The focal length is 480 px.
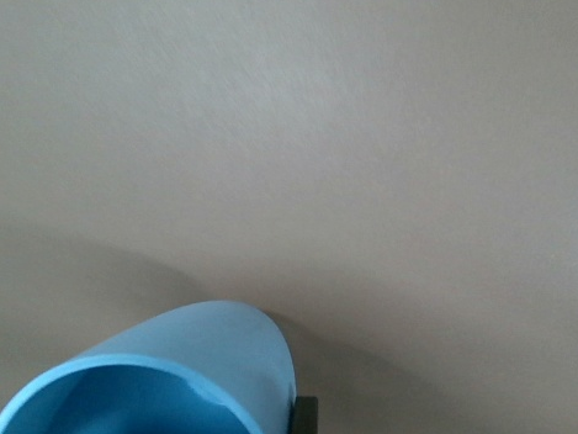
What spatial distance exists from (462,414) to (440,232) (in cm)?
10.4

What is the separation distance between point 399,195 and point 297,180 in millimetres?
54

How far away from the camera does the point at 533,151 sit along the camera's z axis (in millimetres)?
242

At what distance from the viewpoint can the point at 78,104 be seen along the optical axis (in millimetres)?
245

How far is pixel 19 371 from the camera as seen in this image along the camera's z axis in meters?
0.257

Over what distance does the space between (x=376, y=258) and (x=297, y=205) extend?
0.166 ft

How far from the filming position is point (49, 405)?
0.455 ft

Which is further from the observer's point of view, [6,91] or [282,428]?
[6,91]

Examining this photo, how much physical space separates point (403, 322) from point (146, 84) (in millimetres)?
181

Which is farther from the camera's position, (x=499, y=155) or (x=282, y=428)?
(x=499, y=155)

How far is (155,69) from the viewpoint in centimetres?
24.4

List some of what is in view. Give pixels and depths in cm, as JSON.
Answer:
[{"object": "light-blue cup", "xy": [153, 407], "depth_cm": 19.4}]

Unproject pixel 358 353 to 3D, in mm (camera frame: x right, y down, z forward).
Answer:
(38, 74, 255)

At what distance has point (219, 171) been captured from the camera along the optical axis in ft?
0.815

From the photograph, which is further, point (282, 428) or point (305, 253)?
point (305, 253)

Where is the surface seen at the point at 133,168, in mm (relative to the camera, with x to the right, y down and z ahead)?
(-78, -24, 248)

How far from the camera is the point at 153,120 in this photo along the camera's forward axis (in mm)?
246

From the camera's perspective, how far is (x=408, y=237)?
251 mm
